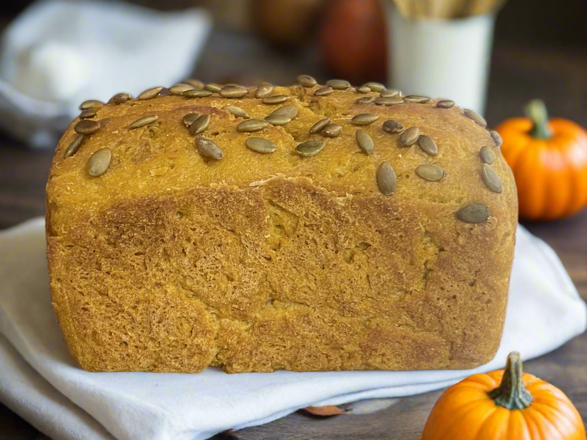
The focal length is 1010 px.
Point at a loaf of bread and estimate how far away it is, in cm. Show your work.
Position in the image: (279, 230)
Edges: (46, 227), (515, 230)
Apparent size = √((515 − 46)² + (230 − 227)²) = 469 px
Actual size ≈ 19.3 cm
Depth = focal length × actual size / apparent size = 1010 × 19.3 / 469 = 41.6 cm
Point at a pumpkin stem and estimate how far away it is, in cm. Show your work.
Position in the image: (512, 386)
Edges: (511, 408), (513, 351)
Apparent size = √((513 − 511)² + (408 − 351)²) = 57 px
Actual size ≈ 2.1 cm
Depth = focal length × actual size / apparent size = 1010 × 2.1 / 57 = 37.2 cm
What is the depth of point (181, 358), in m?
0.430
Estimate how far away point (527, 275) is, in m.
0.494
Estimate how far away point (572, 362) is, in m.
0.453
